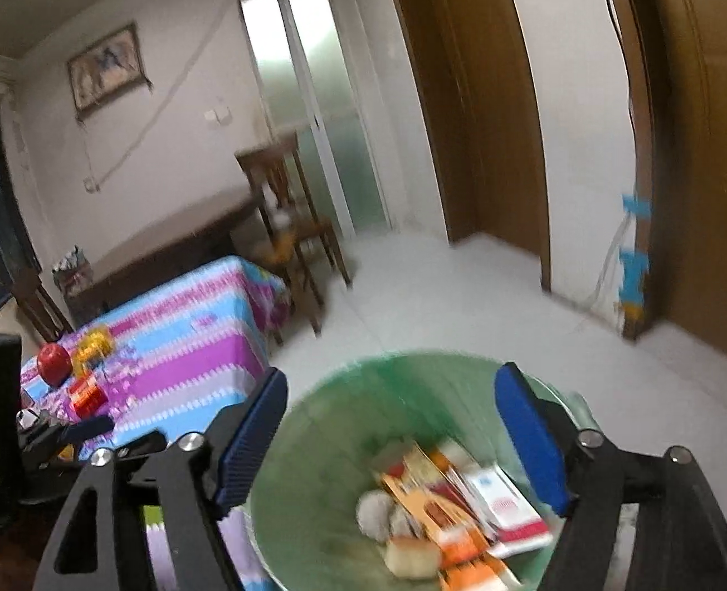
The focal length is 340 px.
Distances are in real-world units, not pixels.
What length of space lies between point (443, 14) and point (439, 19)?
0.164 ft

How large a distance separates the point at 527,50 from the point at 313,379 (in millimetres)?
1560

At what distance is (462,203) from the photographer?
2.015 meters

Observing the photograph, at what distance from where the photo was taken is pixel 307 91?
2101 millimetres

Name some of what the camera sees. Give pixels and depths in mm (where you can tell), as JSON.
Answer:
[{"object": "dark wooden table", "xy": [178, 235], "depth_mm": 1179}, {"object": "chair", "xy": [290, 229]}, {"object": "bin", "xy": [333, 453], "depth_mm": 308}, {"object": "glass door", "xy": [323, 112]}]

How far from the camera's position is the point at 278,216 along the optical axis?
2273 mm

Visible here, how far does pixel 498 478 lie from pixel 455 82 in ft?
6.649

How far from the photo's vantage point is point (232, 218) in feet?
4.097

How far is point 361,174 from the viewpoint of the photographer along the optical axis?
97.44 inches

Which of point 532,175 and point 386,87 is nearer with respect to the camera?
point 532,175

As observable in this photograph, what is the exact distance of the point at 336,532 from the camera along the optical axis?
0.845 ft

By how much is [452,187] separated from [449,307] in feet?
2.708

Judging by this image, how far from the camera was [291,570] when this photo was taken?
0.171 m

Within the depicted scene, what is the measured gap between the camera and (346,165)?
7.923 ft

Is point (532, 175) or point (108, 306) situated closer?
point (108, 306)

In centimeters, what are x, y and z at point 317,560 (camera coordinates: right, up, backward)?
(-4.1, -20.6, -20.7)

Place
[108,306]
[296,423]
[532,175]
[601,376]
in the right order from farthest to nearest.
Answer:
[532,175]
[108,306]
[601,376]
[296,423]

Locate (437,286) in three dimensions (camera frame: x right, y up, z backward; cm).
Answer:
(38.3, 4.7, -174.5)
